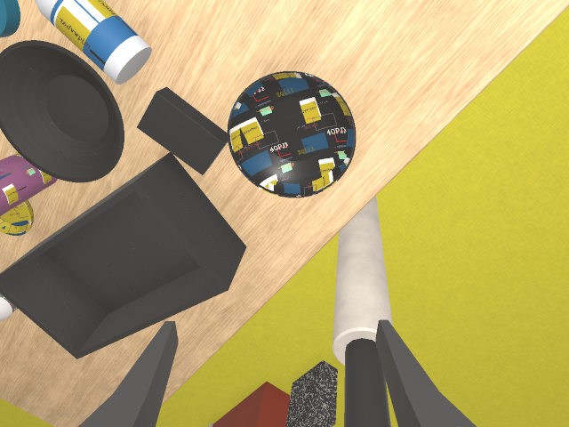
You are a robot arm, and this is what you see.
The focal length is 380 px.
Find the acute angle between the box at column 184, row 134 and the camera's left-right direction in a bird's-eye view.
37 degrees
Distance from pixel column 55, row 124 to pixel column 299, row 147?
299 mm
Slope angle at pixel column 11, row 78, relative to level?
47 degrees
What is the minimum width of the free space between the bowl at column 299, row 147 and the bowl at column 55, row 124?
114 mm
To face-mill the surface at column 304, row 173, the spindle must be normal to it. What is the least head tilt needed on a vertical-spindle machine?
32 degrees
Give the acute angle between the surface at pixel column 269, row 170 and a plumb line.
54 degrees
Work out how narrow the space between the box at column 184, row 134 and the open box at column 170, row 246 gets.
16 mm
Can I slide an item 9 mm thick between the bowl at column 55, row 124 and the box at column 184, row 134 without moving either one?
Yes
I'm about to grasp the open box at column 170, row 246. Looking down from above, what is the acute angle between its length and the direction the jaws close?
35 degrees
